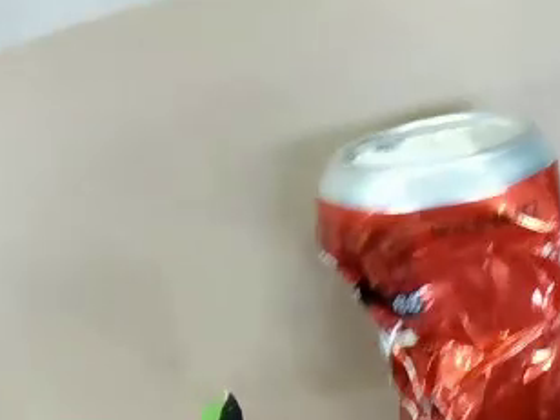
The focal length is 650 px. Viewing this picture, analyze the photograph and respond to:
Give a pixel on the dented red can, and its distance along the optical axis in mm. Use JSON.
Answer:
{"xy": [477, 384], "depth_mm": 126}

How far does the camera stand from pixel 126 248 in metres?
0.17

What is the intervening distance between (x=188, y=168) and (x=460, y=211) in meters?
0.07

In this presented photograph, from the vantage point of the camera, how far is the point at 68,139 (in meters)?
0.17

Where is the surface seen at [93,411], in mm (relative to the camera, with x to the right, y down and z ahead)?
(-54, 55, 174)

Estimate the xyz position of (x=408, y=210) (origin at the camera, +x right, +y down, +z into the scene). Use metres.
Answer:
(0.026, 0.000, 0.132)

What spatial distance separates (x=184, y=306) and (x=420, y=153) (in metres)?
0.07

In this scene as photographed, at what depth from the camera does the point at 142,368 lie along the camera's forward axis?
172mm

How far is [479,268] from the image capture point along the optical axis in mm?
129

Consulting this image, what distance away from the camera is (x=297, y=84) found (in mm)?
168

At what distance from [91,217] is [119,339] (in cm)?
3.3

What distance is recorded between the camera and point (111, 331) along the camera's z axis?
17.2 centimetres

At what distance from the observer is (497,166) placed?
0.13 m

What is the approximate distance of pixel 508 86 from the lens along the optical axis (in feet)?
0.55

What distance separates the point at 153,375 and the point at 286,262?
0.05m
